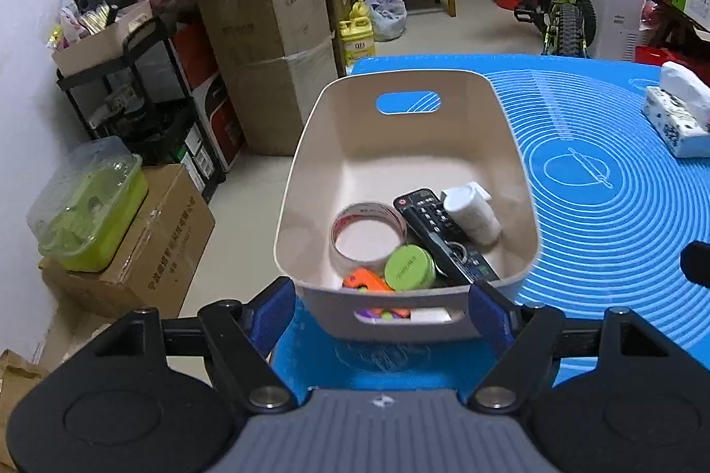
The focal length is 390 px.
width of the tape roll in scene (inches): 3.2
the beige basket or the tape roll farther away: beige basket
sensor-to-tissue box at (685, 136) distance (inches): 16.5
